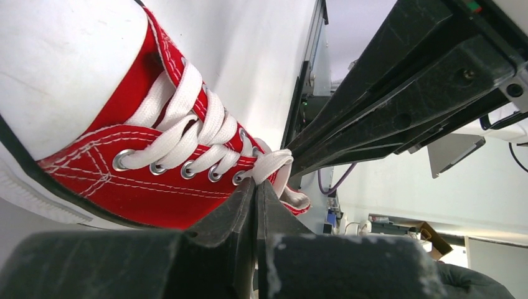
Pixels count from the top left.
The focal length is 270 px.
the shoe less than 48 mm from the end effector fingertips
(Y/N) N
